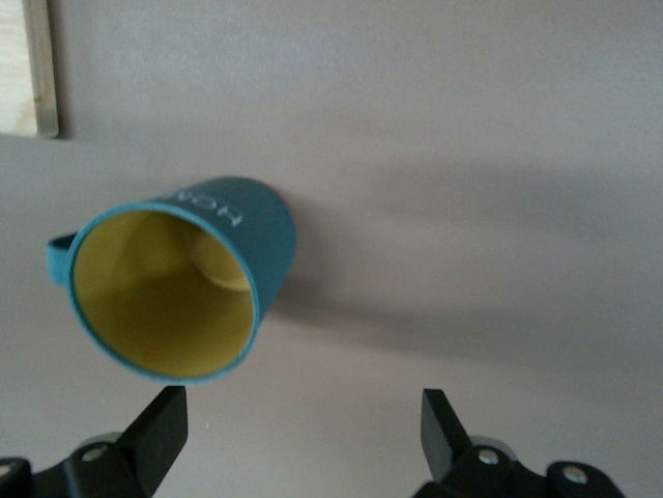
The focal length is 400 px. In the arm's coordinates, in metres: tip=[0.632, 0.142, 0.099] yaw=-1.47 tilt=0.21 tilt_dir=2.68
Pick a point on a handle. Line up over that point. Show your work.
Handle: pixel (58, 246)
Where the gripper would land: (332, 300)
Gap right in the picture ≈ -0.122 m
Gap up in the picture ≈ 0.054 m
Picture right, in the arm's axes = (cos(yaw), sin(yaw)) = (cos(-1.47), sin(-1.47)) = (0.101, -0.995)
Picture up, in the arm's axes = (-sin(yaw), cos(yaw)) = (0.995, 0.101)
Move = gap right · picture right + gap up · picture up = -0.122 · (0.101, -0.995) + 0.054 · (0.995, 0.101) = (0.041, 0.127) m
Goal = tip + move = (0.632, 0.142) + (0.041, 0.127) = (0.673, 0.269) m
Length of the move = √(0.041² + 0.127²) = 0.133 m
Lined up before the move (within 0.02 m)? 0.133 ≥ 0.02, so no
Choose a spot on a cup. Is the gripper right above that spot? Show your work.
Cup: pixel (171, 277)
Where the gripper would land: (332, 300)
Gap right in the picture ≈ -0.092 m
Gap up in the picture ≈ 0.023 m
Picture right, in the arm's axes = (cos(yaw), sin(yaw)) = (cos(-1.47), sin(-1.47)) = (0.101, -0.995)
Picture up, in the arm's axes = (-sin(yaw), cos(yaw)) = (0.995, 0.101)
Move = gap right · picture right + gap up · picture up = -0.092 · (0.101, -0.995) + 0.023 · (0.995, 0.101) = (0.014, 0.094) m
Goal = tip + move = (0.632, 0.142) + (0.014, 0.094) = (0.646, 0.236) m
Length of the move = √(0.014² + 0.094²) = 0.095 m
Lined up (within 0.02 m)? 0.095 ≥ 0.02, so no
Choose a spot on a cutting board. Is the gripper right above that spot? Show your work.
Cutting board: pixel (28, 113)
Where the gripper would land: (332, 300)
Gap right in the picture ≈ -0.170 m
Gap up in the picture ≈ 0.116 m
Picture right, in the arm's axes = (cos(yaw), sin(yaw)) = (cos(-1.47), sin(-1.47)) = (0.101, -0.995)
Picture up, in the arm's axes = (-sin(yaw), cos(yaw)) = (0.995, 0.101)
Move = gap right · picture right + gap up · picture up = -0.170 · (0.101, -0.995) + 0.116 · (0.995, 0.101) = (0.098, 0.181) m
Goal = tip + move = (0.632, 0.142) + (0.098, 0.181) = (0.730, 0.323) m
Length of the move = √(0.098² + 0.181²) = 0.206 m
Lined up (within 0.02 m)? 0.206 ≥ 0.02, so no
